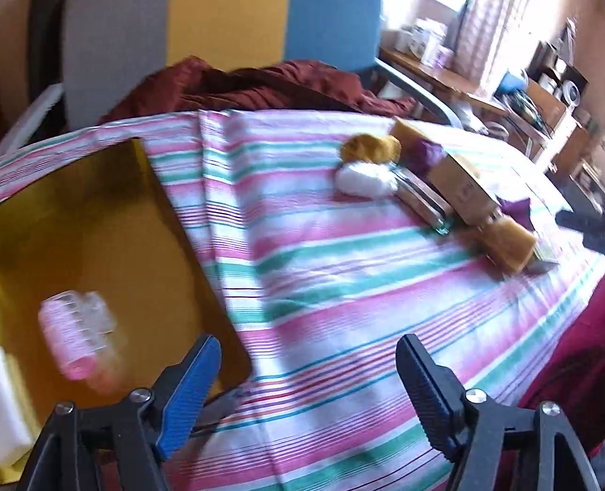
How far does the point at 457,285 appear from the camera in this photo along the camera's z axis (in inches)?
10.98

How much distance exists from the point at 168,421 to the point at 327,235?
24.1 centimetres

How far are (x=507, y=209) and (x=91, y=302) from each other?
506 mm

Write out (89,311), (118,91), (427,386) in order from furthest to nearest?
(118,91)
(89,311)
(427,386)

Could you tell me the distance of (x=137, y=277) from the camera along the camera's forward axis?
0.224 m

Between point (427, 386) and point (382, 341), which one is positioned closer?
point (427, 386)

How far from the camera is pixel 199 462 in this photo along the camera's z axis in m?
0.140

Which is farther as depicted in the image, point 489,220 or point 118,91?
point 118,91

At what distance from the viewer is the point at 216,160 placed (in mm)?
343

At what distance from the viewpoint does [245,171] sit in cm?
33.8

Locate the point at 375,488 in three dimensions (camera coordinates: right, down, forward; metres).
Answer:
(0.051, 0.172, 0.145)

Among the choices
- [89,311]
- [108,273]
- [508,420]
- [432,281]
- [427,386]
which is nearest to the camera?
[508,420]

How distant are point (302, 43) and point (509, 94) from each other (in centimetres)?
166.3

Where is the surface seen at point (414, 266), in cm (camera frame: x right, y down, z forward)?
(11.7, 2.1, 28.5)

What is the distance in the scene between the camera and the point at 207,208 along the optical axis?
0.281m

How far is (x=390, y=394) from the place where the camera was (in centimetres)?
19.1

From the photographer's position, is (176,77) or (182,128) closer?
(182,128)

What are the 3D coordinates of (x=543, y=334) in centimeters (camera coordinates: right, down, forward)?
(30.4, 10.7, 25.3)

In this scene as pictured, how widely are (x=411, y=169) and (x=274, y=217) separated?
0.832 feet

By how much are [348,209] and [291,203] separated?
0.065m

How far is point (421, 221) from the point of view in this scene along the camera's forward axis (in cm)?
33.8

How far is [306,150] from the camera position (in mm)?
387

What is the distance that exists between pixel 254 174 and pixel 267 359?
21.8 cm
